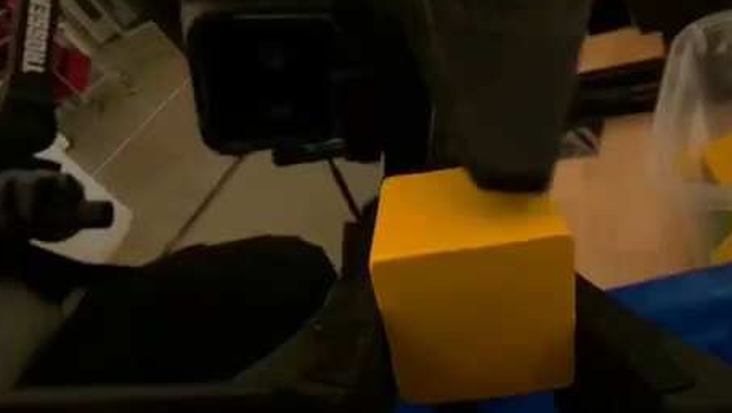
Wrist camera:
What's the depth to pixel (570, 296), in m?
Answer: 0.077 m
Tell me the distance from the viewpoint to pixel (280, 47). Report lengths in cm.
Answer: 16.7 cm
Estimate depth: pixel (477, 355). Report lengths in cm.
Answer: 8.4 cm
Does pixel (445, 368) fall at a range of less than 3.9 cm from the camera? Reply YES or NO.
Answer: NO
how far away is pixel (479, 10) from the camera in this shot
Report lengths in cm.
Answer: 10.4 cm
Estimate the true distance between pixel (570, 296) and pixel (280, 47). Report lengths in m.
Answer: 0.125 m
